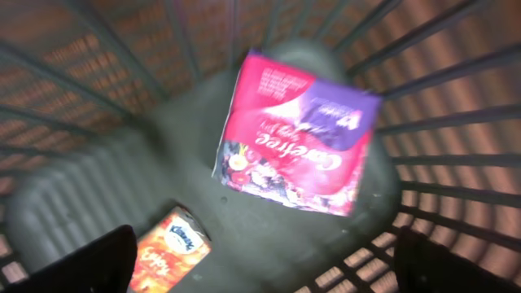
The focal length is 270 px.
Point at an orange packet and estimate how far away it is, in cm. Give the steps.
Pixel: (174, 247)
Opposite edges: (146, 235), (183, 276)
Size in pixels = √((183 − 146)² + (276 − 235)²) = 55 px
Actual size ≈ 5.2 cm
Distance from the camera = focal length × actual size / size in pixels = 270 × 5.2 / 55 = 25.5 cm
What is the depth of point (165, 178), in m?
0.270
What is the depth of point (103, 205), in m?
0.260
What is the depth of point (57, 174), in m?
0.252
